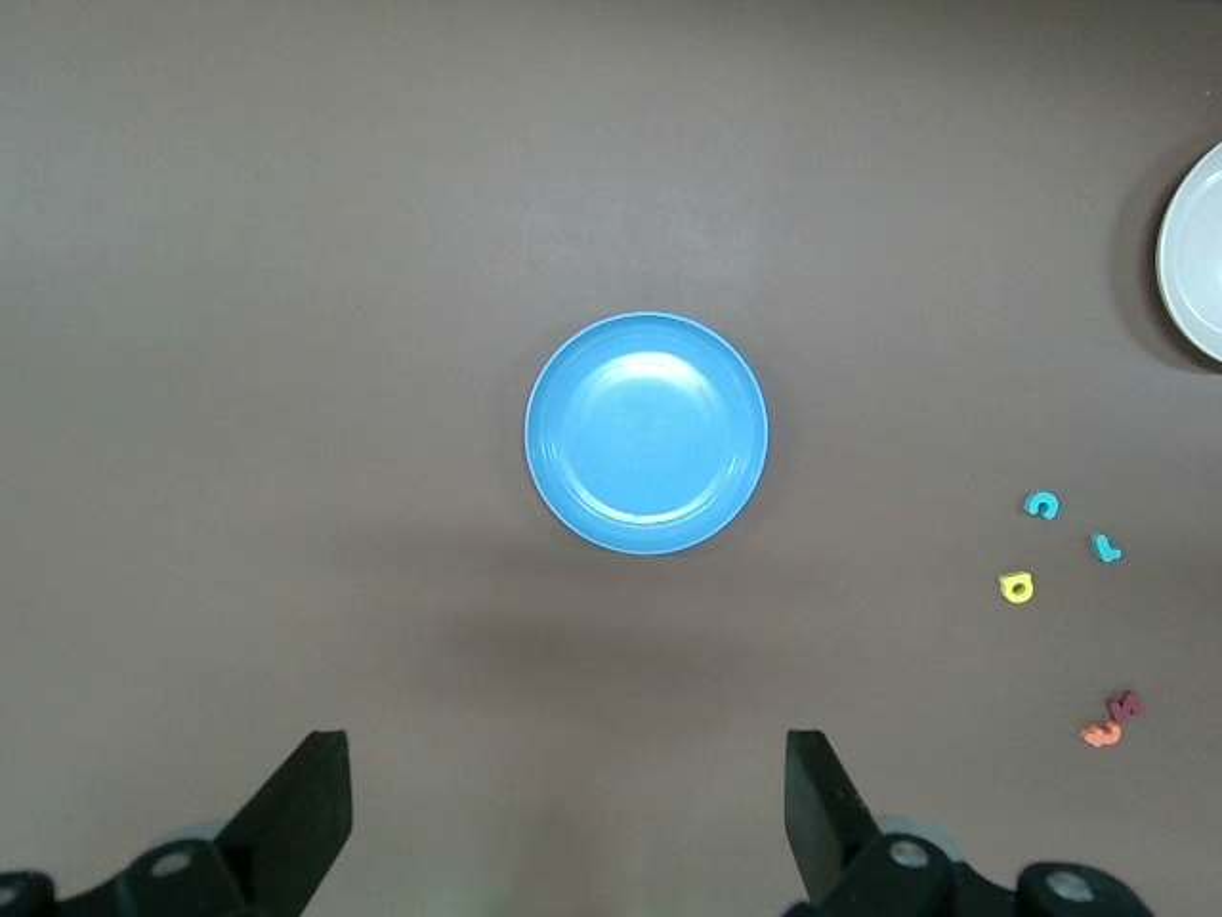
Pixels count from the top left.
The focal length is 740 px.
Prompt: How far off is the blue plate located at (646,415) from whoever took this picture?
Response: roughly 24.2 in

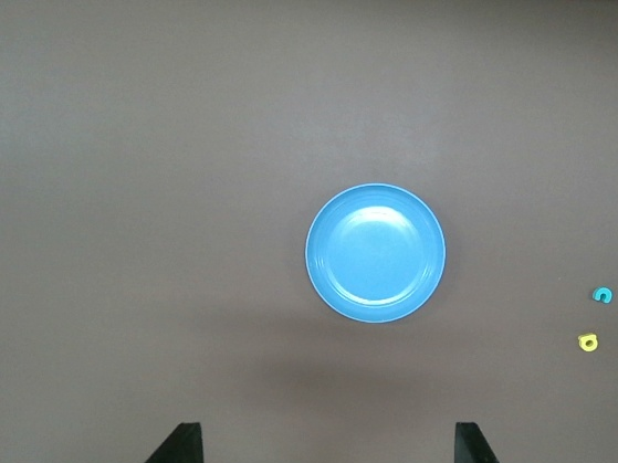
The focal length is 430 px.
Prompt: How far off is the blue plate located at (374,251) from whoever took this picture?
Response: roughly 24.4 in

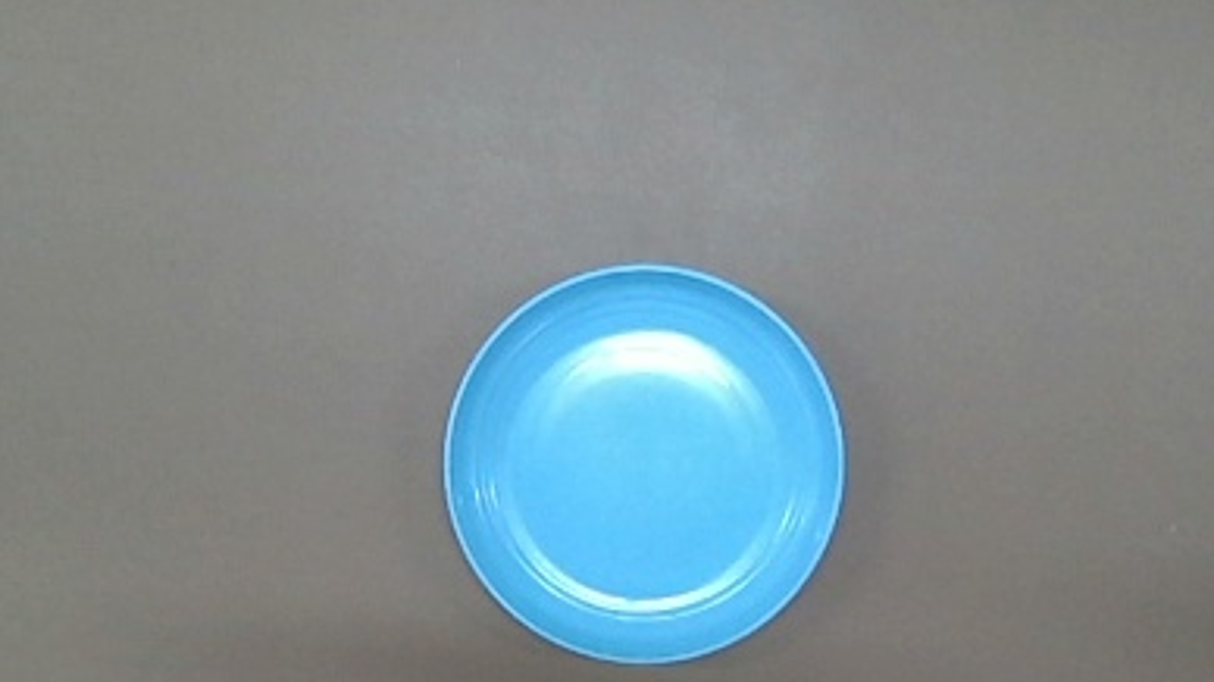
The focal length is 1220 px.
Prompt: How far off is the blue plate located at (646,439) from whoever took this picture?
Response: roughly 24.1 in

